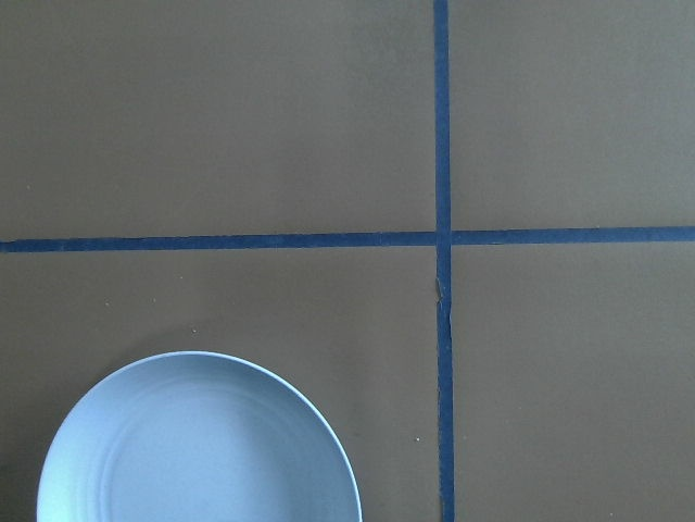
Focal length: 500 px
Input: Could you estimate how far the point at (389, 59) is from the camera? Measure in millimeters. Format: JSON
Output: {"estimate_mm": 370}
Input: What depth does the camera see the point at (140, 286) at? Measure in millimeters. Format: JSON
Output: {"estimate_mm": 383}
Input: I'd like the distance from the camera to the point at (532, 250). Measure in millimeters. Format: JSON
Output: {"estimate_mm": 355}
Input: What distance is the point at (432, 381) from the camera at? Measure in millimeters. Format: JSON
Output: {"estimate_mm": 359}
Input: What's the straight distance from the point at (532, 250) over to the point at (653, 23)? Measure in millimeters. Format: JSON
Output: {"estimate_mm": 182}
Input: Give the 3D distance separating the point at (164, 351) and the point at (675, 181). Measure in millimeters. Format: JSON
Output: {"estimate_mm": 389}
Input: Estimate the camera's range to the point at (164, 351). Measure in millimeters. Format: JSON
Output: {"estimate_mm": 380}
